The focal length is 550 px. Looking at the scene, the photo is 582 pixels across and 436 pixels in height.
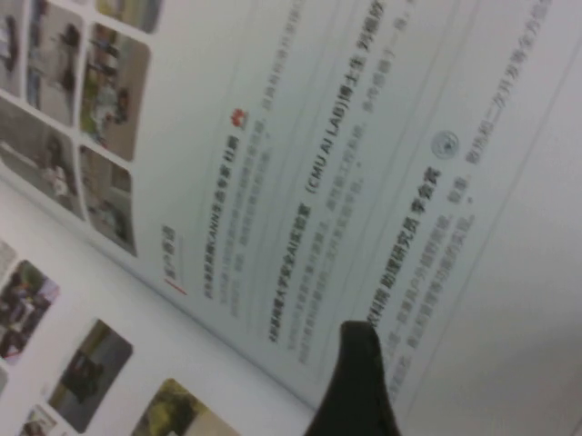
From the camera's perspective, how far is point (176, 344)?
0.213 meters

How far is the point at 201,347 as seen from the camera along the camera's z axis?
210 mm

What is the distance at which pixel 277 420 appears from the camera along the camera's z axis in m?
0.194

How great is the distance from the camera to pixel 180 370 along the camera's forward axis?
0.208 meters

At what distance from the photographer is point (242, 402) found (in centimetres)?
19.8

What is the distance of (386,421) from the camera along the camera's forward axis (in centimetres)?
7.7

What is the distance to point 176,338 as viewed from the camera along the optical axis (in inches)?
8.41

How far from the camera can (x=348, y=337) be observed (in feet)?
0.338

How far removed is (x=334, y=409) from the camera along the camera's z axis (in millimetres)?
79
